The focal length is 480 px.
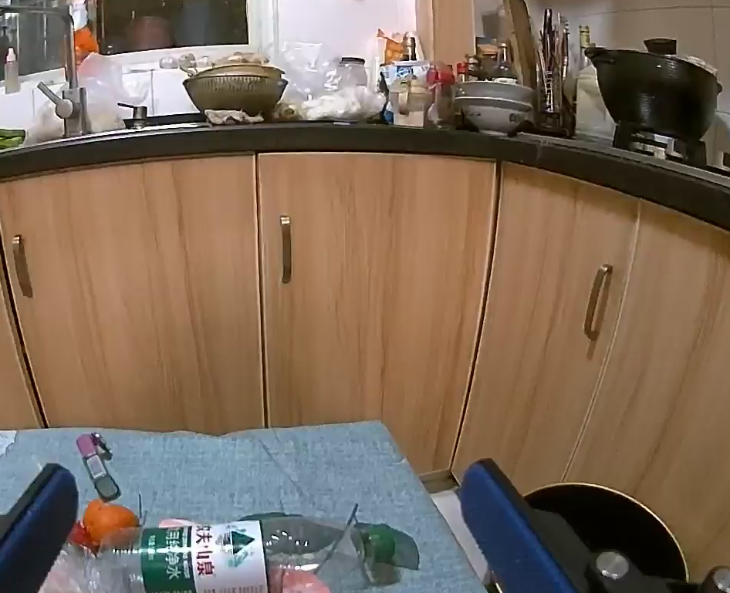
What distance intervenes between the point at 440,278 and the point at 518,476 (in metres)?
0.377

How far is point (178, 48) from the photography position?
1128 millimetres

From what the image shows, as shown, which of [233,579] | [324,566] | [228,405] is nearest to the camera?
[233,579]

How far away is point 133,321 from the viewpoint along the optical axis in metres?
0.707

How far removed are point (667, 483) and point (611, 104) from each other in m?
0.644

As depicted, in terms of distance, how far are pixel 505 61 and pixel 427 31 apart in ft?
0.757

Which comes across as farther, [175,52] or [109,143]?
[175,52]

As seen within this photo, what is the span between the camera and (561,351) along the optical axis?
671 millimetres

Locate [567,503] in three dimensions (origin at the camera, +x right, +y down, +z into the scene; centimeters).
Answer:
(26.0, 24.3, 50.9)

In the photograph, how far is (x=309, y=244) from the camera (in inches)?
29.21

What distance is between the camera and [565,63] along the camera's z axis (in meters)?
1.089

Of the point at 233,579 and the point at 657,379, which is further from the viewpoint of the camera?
the point at 657,379

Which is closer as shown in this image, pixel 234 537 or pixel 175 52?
pixel 234 537

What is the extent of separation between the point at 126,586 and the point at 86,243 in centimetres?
52.9

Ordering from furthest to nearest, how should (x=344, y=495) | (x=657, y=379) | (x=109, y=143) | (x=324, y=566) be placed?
(x=109, y=143), (x=657, y=379), (x=344, y=495), (x=324, y=566)

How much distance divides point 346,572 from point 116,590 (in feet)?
0.636

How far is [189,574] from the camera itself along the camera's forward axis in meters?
0.276

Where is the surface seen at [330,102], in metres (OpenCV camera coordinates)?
(-0.061, -0.425, 0.979)

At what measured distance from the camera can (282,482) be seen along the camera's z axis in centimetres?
43.4

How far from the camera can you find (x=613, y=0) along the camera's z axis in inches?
37.71

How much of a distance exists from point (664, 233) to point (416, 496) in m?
0.404

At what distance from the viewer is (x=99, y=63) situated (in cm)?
90.4

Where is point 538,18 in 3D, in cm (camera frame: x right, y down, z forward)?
(57.4, -85.0, 122.2)
